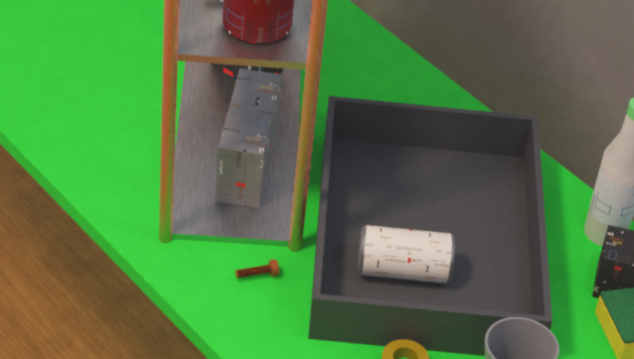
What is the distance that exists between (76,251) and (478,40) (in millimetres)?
1064

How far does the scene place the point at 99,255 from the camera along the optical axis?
11.141 feet

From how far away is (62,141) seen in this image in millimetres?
2324

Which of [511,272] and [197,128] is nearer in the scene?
[511,272]

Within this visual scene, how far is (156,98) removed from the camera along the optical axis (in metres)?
2.412

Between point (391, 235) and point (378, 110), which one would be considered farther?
point (378, 110)

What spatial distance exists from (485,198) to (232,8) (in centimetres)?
52.0

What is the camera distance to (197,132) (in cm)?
234.6

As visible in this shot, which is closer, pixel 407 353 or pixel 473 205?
pixel 407 353

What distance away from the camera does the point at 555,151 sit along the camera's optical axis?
8.977ft

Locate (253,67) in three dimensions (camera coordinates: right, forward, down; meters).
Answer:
(-0.093, 2.405, -0.164)

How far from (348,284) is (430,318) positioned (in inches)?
6.04

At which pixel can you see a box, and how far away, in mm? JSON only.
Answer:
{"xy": [248, 137], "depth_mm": 2195}

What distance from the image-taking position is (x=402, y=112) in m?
2.332

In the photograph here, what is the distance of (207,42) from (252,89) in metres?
0.272

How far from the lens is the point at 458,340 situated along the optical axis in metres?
2.070

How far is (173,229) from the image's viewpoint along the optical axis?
2195 mm

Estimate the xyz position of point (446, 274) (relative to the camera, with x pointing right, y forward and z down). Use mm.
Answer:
(169, 2135, 123)
